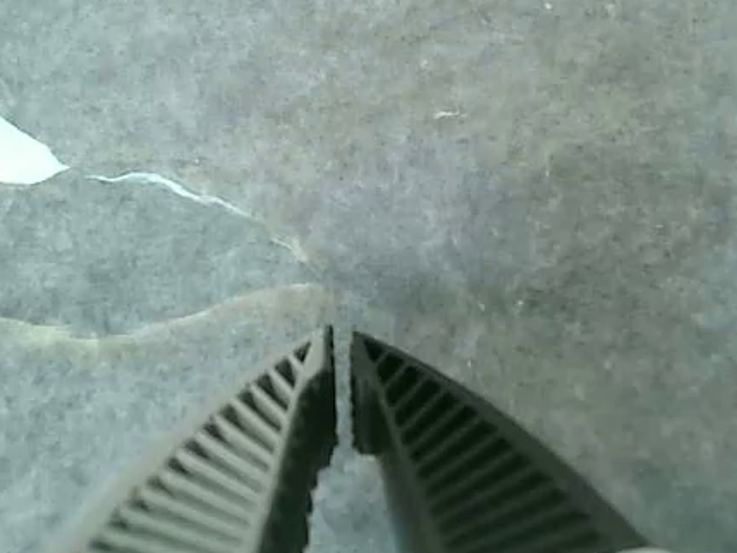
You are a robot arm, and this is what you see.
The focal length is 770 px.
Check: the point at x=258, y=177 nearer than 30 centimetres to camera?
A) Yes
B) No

A) Yes

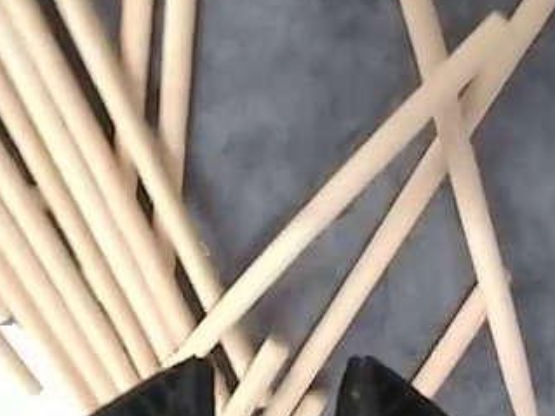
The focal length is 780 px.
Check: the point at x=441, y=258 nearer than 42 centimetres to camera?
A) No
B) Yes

B) Yes

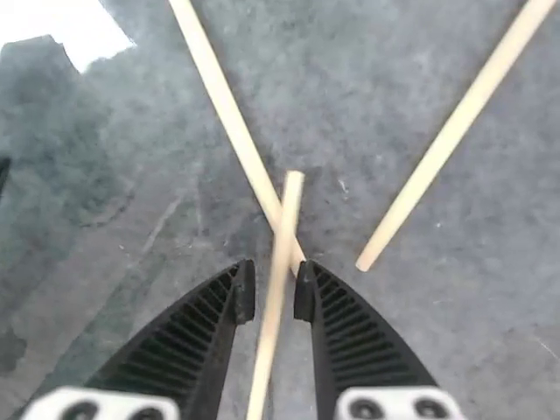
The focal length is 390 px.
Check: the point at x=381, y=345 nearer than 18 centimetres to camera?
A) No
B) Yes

B) Yes

